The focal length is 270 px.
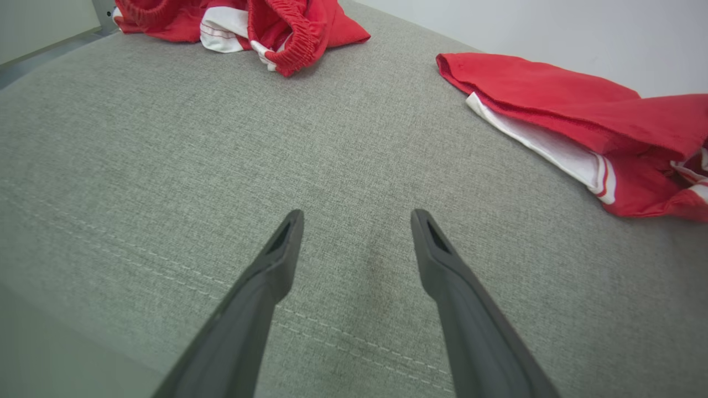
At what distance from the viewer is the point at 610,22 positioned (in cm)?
45.9

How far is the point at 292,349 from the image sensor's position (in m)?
0.125

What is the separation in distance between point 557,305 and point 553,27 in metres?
0.578

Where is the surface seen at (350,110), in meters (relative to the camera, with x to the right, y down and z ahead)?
(-0.001, -0.058, 0.194)

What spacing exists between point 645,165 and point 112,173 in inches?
13.82

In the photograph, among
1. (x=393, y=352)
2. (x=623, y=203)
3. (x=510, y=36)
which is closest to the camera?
(x=393, y=352)

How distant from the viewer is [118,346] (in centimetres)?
12.8

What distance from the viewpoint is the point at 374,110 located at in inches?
7.81

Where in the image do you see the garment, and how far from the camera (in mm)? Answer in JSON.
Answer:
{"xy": [553, 94], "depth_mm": 234}

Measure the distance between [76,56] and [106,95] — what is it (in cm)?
6.4

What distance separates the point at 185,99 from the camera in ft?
0.565

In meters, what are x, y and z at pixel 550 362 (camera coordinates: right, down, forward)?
(0.101, 0.088, 0.132)

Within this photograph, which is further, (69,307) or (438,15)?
(438,15)

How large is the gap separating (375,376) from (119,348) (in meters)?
0.126

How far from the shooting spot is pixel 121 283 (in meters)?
0.127

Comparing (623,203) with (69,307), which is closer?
(69,307)

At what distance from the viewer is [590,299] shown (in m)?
0.151

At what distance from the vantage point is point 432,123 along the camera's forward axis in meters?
0.203
